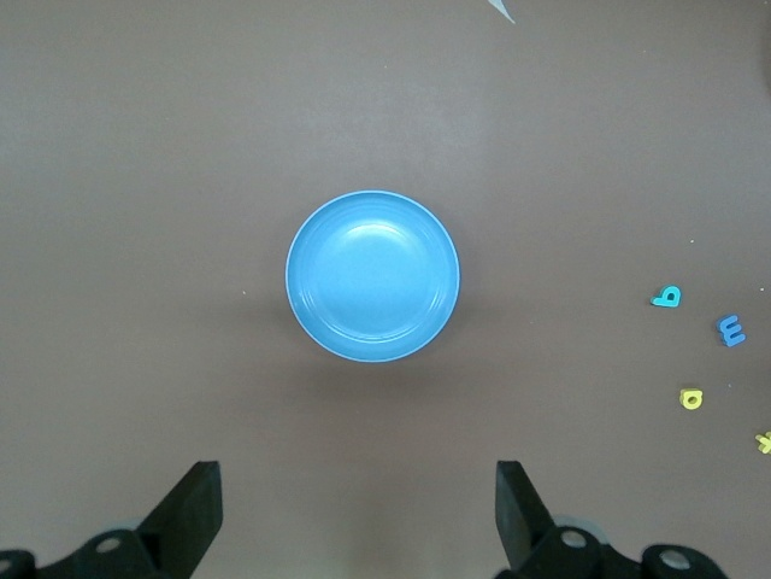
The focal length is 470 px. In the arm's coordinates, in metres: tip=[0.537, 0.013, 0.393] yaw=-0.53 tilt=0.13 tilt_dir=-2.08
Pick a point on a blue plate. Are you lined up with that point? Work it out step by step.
Blue plate: pixel (372, 276)
Going straight down, the gripper lands at: (379, 275)
Offset right in the image ≈ -0.008 m
Offset up in the image ≈ -0.002 m
Image right, in the arm's axes = (cos(yaw), sin(yaw)) = (cos(-0.53), sin(-0.53)) = (0.863, -0.506)
Image up, in the arm's axes = (-sin(yaw), cos(yaw)) = (0.506, 0.863)
Move = offset right × image right + offset up × image up = -0.008 × (0.863, -0.506) + (-0.002) × (0.506, 0.863) = (-0.008, 0.002) m
Target = tip + move = (0.537, 0.013) + (-0.008, 0.002) = (0.529, 0.015) m
Length of the move = √((-0.008)² + 0.002²) = 0.008 m
Lined up (within 0.02 m)? 0.008 < 0.02, so yes
